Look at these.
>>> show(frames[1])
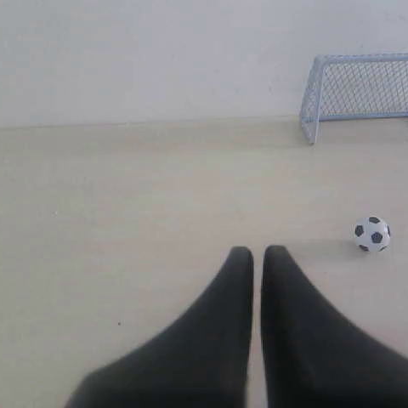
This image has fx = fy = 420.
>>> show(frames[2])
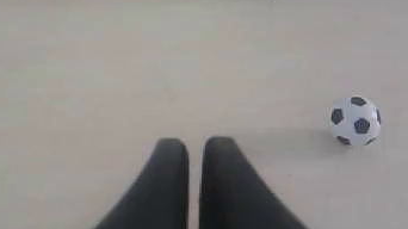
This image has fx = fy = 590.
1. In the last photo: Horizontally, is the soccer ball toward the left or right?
right
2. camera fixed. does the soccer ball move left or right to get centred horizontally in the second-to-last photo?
left
